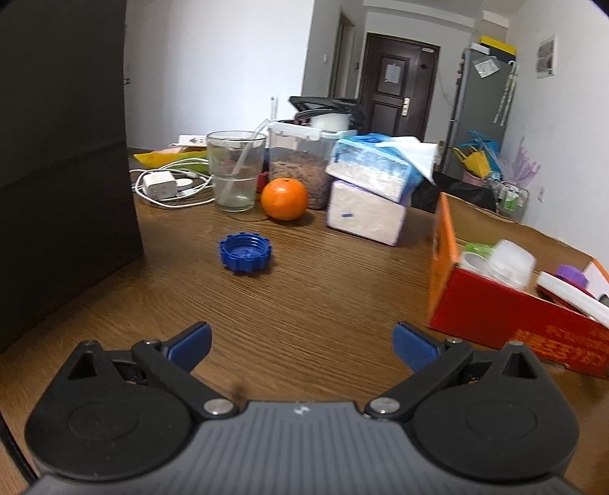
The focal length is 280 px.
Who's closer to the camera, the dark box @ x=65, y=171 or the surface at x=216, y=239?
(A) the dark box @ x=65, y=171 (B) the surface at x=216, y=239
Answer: (A)
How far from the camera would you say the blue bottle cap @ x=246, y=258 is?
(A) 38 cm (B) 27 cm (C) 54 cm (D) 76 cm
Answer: (B)
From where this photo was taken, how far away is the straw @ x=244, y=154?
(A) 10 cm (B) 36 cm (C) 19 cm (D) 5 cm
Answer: (B)
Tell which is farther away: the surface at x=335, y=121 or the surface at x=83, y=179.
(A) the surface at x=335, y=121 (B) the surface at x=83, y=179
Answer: (A)
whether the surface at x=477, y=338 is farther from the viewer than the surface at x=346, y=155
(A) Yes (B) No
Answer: (B)
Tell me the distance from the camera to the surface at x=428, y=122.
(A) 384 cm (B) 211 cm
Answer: (A)
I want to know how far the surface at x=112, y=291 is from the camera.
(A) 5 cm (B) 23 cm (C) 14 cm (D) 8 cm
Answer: (B)
